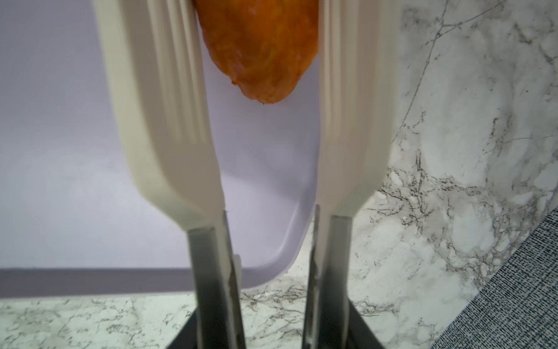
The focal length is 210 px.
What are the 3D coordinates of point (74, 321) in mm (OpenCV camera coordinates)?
(-136, 91, 143)

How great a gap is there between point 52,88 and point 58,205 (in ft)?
0.183

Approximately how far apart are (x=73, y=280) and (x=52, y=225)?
3.4cm

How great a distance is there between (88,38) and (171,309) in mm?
169

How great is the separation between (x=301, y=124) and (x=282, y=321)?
0.182 meters

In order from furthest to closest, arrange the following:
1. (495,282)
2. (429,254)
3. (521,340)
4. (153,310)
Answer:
1. (495,282)
2. (521,340)
3. (429,254)
4. (153,310)

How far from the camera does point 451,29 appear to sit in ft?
0.459

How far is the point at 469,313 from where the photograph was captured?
1.266 feet

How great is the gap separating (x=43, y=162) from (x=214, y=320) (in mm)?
112

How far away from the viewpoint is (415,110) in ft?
0.519

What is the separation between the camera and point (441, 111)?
166 millimetres

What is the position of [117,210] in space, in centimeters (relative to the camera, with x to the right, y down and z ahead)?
(-9.1, 1.9, 11.9)

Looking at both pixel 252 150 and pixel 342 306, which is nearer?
pixel 342 306

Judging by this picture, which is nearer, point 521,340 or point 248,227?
point 248,227

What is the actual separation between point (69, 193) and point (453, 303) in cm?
45.4

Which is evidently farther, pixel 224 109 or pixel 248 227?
pixel 248 227

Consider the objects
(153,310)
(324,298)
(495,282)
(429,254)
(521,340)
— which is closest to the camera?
(324,298)

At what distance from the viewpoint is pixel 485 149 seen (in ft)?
0.661

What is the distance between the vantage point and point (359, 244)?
20.1 cm

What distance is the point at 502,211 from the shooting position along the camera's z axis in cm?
25.8

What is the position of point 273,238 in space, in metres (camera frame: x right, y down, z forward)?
(-0.004, 0.044, 0.161)

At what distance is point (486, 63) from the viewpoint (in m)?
0.161

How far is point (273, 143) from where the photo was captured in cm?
13.0
